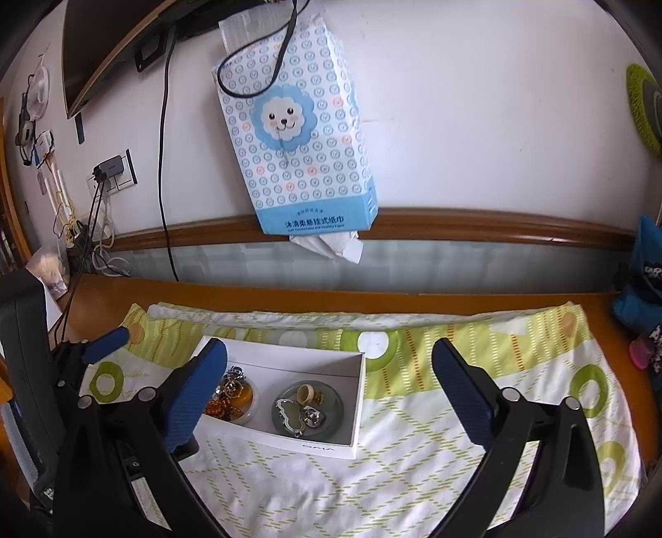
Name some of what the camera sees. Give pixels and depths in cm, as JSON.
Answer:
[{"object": "green dish", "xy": [335, 409], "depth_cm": 21.7}, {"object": "white box", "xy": [360, 397], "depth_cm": 19.3}]

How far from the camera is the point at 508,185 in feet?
0.978

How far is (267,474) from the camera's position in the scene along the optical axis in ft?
0.562

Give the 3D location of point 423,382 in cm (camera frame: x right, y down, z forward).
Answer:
(9.8, 11.4, 23.3)

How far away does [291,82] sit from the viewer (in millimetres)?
208

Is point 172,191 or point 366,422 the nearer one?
point 366,422

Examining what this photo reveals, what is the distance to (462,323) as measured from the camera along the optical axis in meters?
0.258

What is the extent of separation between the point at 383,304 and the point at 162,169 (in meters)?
0.484

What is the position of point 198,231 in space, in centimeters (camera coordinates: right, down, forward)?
(-23.9, -7.3, 42.1)

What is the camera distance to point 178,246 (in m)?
0.449

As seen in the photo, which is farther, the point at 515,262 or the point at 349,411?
the point at 515,262

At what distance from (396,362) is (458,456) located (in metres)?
0.125

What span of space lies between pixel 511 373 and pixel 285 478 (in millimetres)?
255

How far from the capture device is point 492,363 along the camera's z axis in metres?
0.226

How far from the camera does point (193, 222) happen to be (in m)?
0.451

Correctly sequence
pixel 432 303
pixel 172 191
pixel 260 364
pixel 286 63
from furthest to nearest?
pixel 172 191 > pixel 432 303 > pixel 260 364 > pixel 286 63

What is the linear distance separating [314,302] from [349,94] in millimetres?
279

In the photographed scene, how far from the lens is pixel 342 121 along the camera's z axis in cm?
23.2
